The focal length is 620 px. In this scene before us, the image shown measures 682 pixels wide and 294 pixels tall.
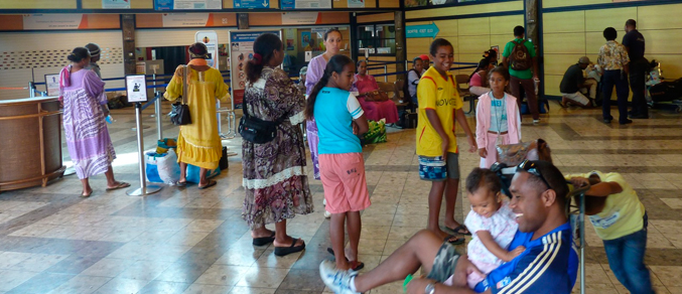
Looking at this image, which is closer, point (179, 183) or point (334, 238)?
point (334, 238)

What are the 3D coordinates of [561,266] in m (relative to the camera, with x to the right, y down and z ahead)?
(0.89, 0.48, 2.51)

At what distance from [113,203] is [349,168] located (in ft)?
11.2

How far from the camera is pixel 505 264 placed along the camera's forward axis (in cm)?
266

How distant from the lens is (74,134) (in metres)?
6.69

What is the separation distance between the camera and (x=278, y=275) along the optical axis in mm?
4153

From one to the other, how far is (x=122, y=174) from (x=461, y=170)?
417cm

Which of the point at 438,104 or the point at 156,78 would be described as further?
the point at 156,78

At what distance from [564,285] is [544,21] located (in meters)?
12.2

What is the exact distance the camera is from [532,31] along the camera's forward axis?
13632mm

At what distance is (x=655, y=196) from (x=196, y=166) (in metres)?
4.64

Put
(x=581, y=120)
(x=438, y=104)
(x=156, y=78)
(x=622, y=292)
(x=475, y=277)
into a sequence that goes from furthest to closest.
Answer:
1. (x=156, y=78)
2. (x=581, y=120)
3. (x=438, y=104)
4. (x=622, y=292)
5. (x=475, y=277)

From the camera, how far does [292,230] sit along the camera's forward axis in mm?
5173

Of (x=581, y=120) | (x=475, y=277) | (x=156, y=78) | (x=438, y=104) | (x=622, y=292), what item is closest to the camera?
(x=475, y=277)

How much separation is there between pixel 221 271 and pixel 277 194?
68 cm

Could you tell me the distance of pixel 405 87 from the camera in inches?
435

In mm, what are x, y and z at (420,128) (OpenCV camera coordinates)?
(583, -137, 4564)

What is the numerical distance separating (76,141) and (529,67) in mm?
7464

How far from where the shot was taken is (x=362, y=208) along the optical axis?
13.1ft

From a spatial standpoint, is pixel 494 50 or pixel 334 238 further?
pixel 494 50

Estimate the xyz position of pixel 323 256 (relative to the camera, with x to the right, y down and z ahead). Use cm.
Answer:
(-12, 79, 451)

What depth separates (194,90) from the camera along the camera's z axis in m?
6.60

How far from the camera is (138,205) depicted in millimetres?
6173
